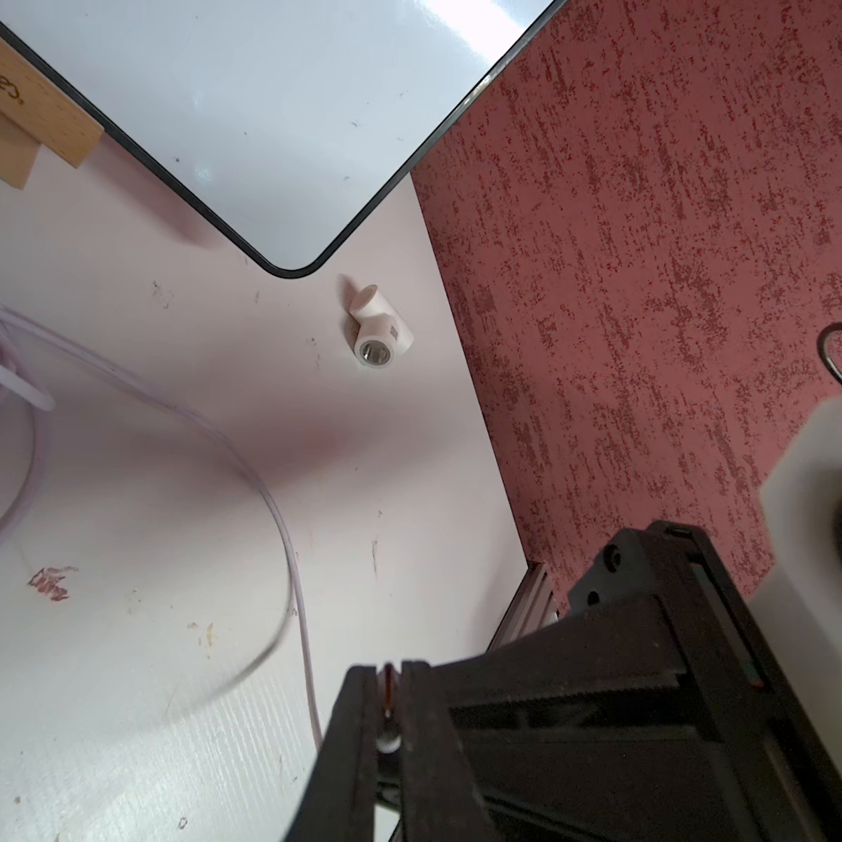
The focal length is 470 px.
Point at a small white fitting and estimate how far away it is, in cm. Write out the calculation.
Location: (386, 335)
Edge pixels: (351, 302), (395, 358)
Apparent span = sqrt((395 - 351)**2 + (358 - 302)**2) = 71 px
Real span ~ 6.5 cm
Depth = focal length * real span / apparent span = 470 * 6.5 / 71 = 43.0 cm
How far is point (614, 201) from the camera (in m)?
0.639
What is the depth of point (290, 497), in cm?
32.5
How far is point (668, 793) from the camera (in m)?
0.095
